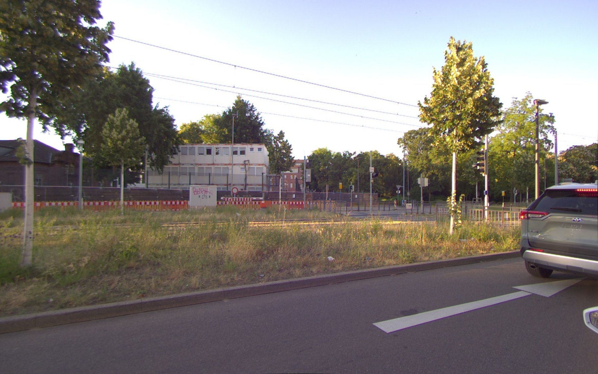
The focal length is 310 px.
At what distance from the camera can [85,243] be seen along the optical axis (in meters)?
5.92

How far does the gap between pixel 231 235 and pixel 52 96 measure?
424 cm

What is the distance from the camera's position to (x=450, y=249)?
23.1ft

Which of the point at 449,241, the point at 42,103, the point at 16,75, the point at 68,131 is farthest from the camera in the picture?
the point at 68,131

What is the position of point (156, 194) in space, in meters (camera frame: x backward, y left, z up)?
(-32.50, 15.38, -0.59)

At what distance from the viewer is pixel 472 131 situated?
9712 millimetres

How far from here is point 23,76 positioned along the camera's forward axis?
4.83m

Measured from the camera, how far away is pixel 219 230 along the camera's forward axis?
8.70 metres

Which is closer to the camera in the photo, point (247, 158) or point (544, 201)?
point (544, 201)

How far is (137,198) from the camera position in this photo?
27.9 m

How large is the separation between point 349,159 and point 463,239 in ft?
221

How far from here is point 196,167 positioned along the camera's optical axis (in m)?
44.1

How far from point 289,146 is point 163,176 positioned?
28.6m

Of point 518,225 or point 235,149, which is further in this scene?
point 235,149

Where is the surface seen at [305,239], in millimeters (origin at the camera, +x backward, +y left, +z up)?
(-7181, -92, -1138)

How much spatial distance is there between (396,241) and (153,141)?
35.5m

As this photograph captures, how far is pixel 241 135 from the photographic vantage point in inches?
2057

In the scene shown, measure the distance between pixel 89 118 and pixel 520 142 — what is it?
241 feet

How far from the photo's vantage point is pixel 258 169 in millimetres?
44148

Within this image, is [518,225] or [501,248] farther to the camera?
[501,248]

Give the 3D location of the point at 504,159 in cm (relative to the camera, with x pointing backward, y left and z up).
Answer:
(-6121, -4053, 572)

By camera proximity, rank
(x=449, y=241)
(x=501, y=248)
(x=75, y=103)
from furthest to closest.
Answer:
(x=75, y=103) → (x=449, y=241) → (x=501, y=248)

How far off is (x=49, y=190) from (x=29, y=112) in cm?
3009
